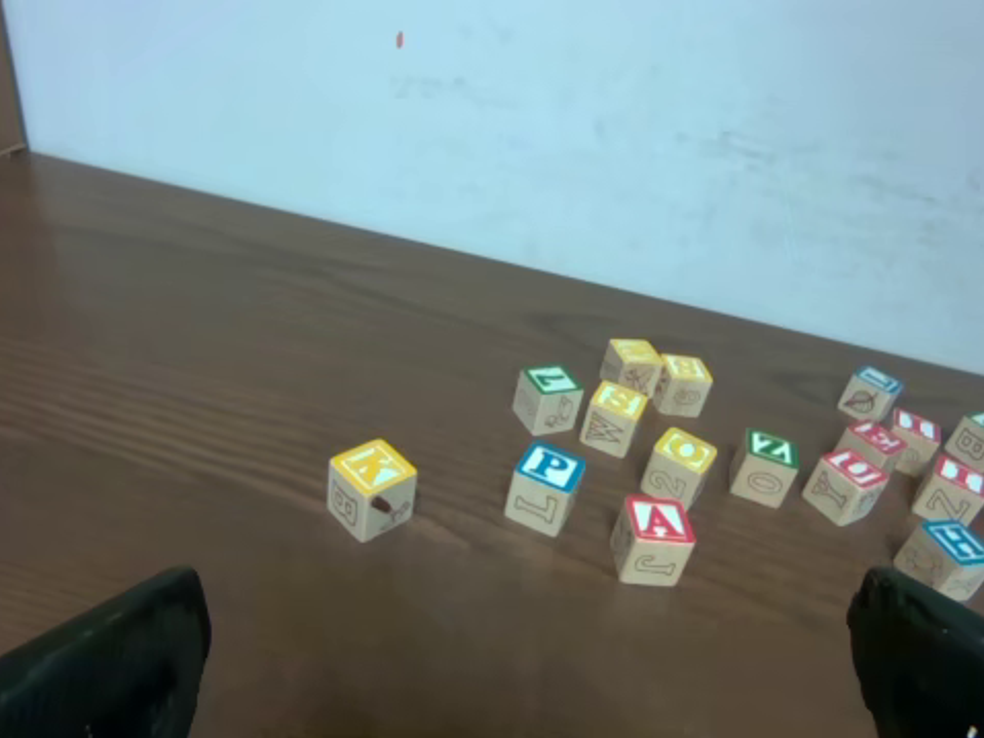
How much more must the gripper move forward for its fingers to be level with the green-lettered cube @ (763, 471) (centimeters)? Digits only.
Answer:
24.4
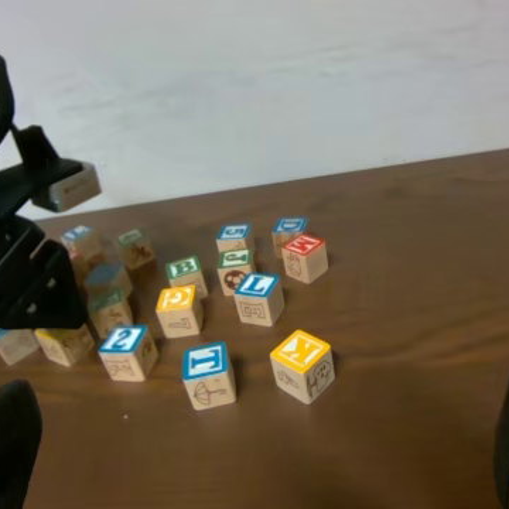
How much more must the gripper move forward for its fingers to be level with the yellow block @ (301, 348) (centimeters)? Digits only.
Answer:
17.6
